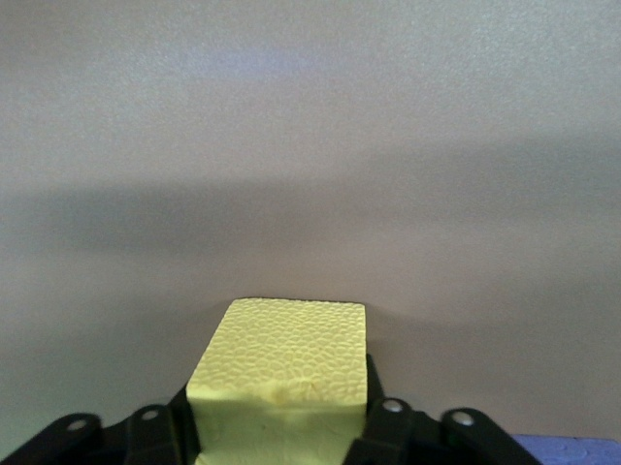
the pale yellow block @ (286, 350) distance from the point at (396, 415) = 1.7 inches.
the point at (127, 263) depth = 6.7 inches.
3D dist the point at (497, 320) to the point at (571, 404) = 2.3 inches.
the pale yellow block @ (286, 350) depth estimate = 5.3 inches.
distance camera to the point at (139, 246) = 6.6 inches.
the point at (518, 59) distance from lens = 5.2 inches.
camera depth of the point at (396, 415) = 4.3 inches.
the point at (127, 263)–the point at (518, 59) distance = 7.0 inches.
